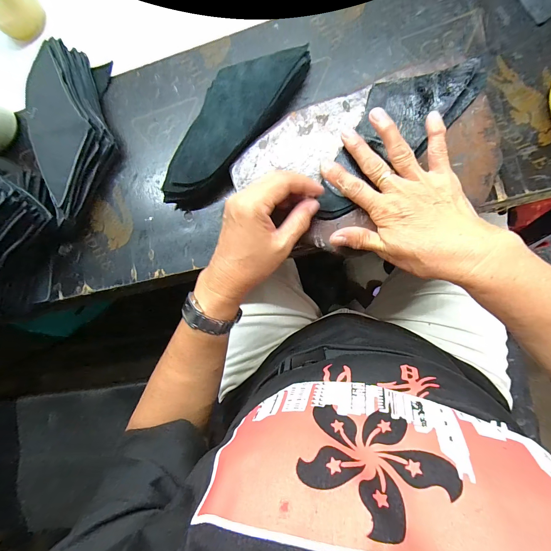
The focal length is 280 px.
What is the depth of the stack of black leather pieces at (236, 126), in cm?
31.6
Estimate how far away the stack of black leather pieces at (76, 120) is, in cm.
33.4
